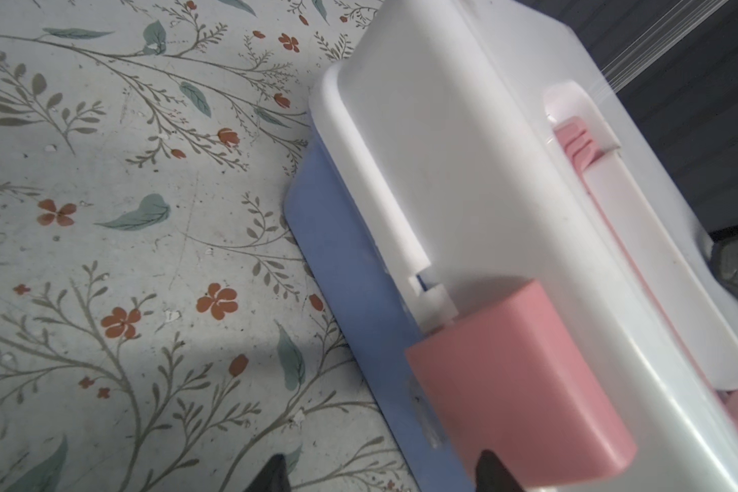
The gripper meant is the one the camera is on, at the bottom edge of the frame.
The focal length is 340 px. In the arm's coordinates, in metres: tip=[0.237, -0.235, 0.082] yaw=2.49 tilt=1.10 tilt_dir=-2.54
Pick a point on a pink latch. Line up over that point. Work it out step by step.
Pink latch: pixel (518, 398)
Spot straight below the gripper: (291, 483)
Gap right in the picture ≈ 0.028 m
Gap up in the picture ≈ 0.016 m
Picture right, in the arm's axes = (cos(yaw), sin(yaw)) = (cos(2.49), sin(2.49)) = (-0.795, 0.606)
Picture up, in the arm's axes = (-sin(yaw), cos(yaw)) = (-0.606, -0.795)
Move = gap right × picture right + gap up × picture up = 0.028 × (-0.795, 0.606) + 0.016 × (-0.606, -0.795) = (-0.032, 0.004) m
Target = tip + move = (0.237, -0.235) + (-0.032, 0.004) = (0.205, -0.231) m
Length of the move = √((-0.032)² + 0.004²) = 0.032 m
Lined up before moving (within 0.02 m)? 0.032 ≥ 0.02, so no
